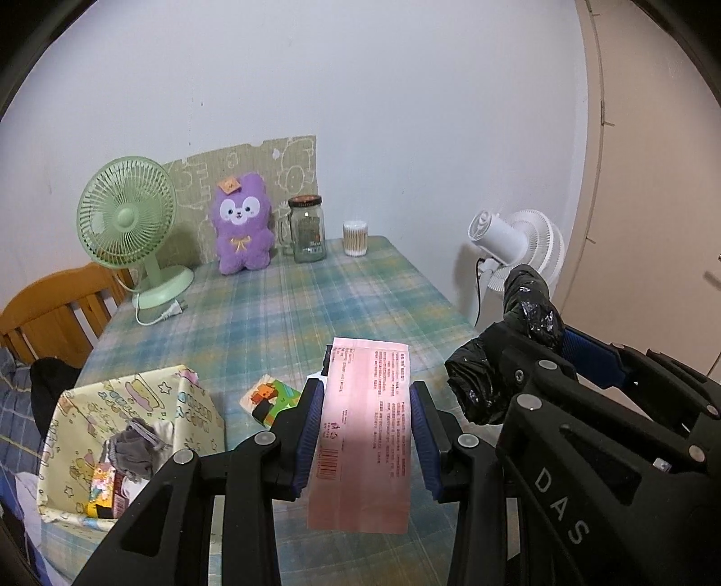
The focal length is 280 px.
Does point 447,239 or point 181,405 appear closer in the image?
point 181,405

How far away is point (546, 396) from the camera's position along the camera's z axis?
0.217 feet

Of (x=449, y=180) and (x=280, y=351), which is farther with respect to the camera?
(x=449, y=180)

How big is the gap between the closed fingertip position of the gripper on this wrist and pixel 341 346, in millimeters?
23

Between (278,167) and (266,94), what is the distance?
0.618 ft

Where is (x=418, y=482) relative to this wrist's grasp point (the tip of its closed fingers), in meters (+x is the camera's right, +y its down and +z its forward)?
(0.052, 0.121, 0.092)

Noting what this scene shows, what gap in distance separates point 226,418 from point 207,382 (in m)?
0.072

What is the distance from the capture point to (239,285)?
0.525m

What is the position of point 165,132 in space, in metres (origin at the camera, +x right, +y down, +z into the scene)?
(-0.455, -0.421, 0.408)

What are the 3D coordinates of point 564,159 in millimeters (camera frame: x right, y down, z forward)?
(786, -609, 742)

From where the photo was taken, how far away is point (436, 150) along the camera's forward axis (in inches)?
25.16

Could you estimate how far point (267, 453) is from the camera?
0.228ft

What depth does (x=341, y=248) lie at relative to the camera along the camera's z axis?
664 millimetres

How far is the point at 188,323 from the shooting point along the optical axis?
42.4 centimetres

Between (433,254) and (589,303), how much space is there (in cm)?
75.7

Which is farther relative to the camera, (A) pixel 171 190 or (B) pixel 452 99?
(B) pixel 452 99

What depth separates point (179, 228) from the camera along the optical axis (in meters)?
0.554

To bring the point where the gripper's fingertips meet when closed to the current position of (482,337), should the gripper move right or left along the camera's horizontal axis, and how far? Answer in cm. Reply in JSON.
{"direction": "right", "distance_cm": 5.7}

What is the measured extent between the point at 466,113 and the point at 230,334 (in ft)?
2.626

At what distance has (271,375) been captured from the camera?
13.19 inches

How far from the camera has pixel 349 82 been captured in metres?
0.479

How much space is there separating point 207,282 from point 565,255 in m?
1.324

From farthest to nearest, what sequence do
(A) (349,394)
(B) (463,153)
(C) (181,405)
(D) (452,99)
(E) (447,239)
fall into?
(E) (447,239)
(B) (463,153)
(D) (452,99)
(C) (181,405)
(A) (349,394)

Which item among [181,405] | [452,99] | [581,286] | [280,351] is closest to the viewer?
[181,405]

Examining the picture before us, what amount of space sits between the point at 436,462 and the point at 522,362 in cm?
5.1

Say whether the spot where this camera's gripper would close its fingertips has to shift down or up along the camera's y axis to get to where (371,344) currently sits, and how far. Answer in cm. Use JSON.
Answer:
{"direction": "up", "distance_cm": 2.0}

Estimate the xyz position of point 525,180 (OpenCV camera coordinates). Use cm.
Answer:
(56.1, -46.7, 76.1)
